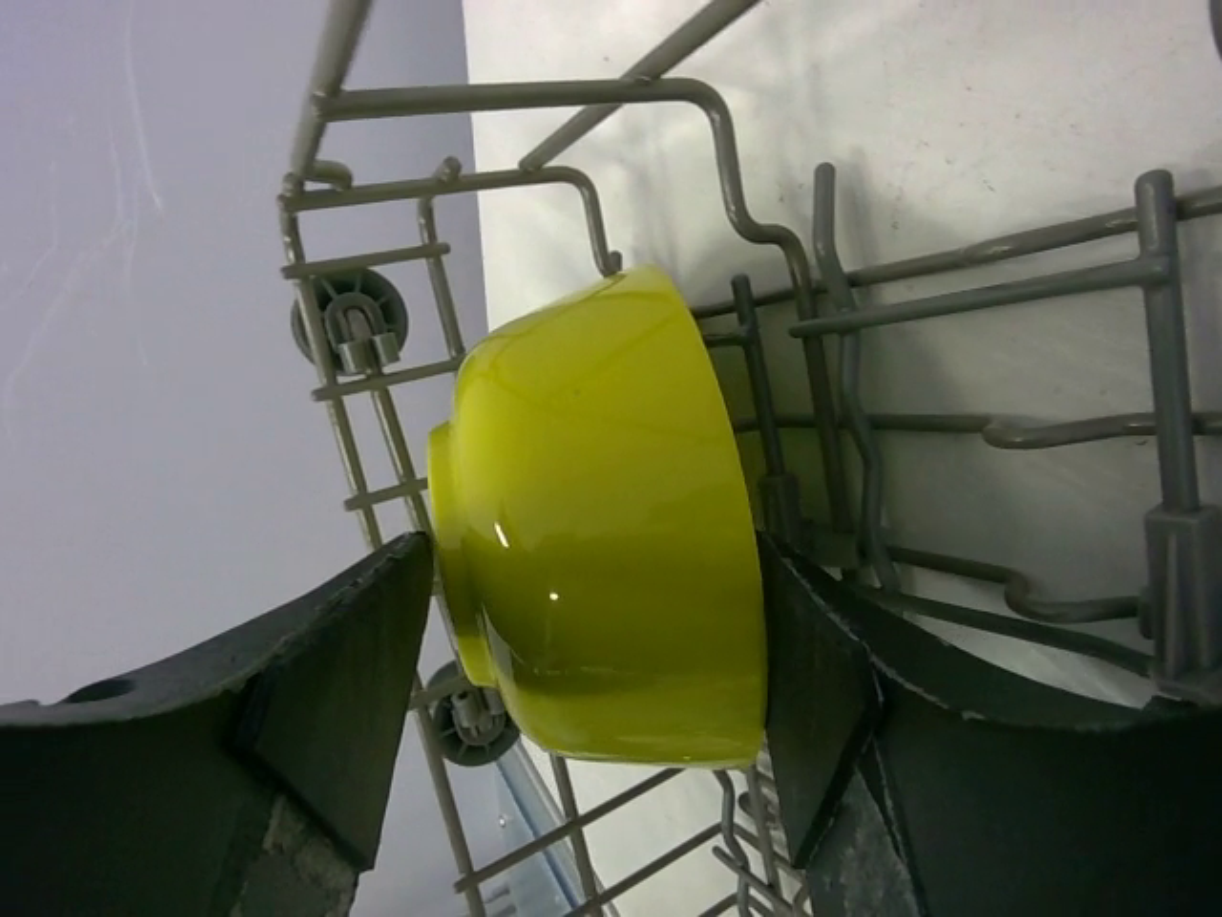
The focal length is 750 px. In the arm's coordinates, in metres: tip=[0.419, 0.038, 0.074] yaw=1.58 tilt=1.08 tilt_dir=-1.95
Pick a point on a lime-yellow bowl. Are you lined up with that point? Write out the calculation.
Lime-yellow bowl: pixel (596, 533)
Spot straight below the gripper: (582, 587)
Offset right in the image ≈ 0.018 m
Offset up in the image ≈ 0.026 m
Image right, in the arm's axes = (cos(yaw), sin(yaw)) = (cos(1.58), sin(1.58)) = (-0.009, 1.000)
Image up, in the arm's axes = (-sin(yaw), cos(yaw)) = (-1.000, -0.009)
Move = offset right × image right + offset up × image up = 0.018 × (-0.009, 1.000) + 0.026 × (-1.000, -0.009) = (-0.026, 0.018) m
New position = tip + move = (0.419, 0.038) + (-0.026, 0.018) = (0.393, 0.056) m
Length of the move = √((-0.026)² + 0.018²) = 0.032 m
Lined up (within 0.02 m)? 0.032 ≥ 0.02, so no
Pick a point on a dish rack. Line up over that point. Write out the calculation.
Dish rack: pixel (354, 352)
Spot straight below the gripper: (582, 587)
Offset right in the image ≈ -0.094 m
Offset up in the image ≈ 0.022 m
Image right, in the arm's axes = (cos(yaw), sin(yaw)) = (cos(1.58), sin(1.58)) = (-0.009, 1.000)
Image up, in the arm's axes = (-sin(yaw), cos(yaw)) = (-1.000, -0.009)
Move = offset right × image right + offset up × image up = -0.094 × (-0.009, 1.000) + 0.022 × (-1.000, -0.009) = (-0.021, -0.094) m
New position = tip + move = (0.419, 0.038) + (-0.021, -0.094) = (0.398, -0.056) m
Length of the move = √((-0.021)² + (-0.094)²) = 0.096 m
Lined up to begin with (within 0.02 m)? 0.096 ≥ 0.02, so no
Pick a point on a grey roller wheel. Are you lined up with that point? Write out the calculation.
Grey roller wheel: pixel (478, 730)
Spot straight below the gripper: (582, 587)
Offset right in the image ≈ -0.044 m
Offset up in the image ≈ -0.078 m
Image right, in the arm's axes = (cos(yaw), sin(yaw)) = (cos(1.58), sin(1.58)) = (-0.009, 1.000)
Image up, in the arm's axes = (-sin(yaw), cos(yaw)) = (-1.000, -0.009)
Move = offset right × image right + offset up × image up = -0.044 × (-0.009, 1.000) + (-0.078) × (-1.000, -0.009) = (0.078, -0.043) m
New position = tip + move = (0.419, 0.038) + (0.078, -0.043) = (0.497, -0.005) m
Length of the move = √(0.078² + (-0.043)²) = 0.089 m
Lined up (within 0.02 m)? 0.089 ≥ 0.02, so no
